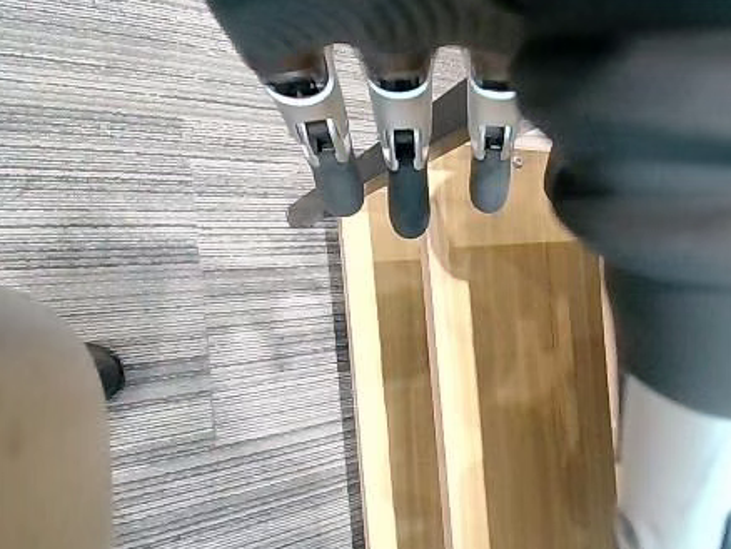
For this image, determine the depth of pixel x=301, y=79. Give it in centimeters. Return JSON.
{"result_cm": 11.5}
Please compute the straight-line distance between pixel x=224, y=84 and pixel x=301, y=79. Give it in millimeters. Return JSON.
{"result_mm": 489}
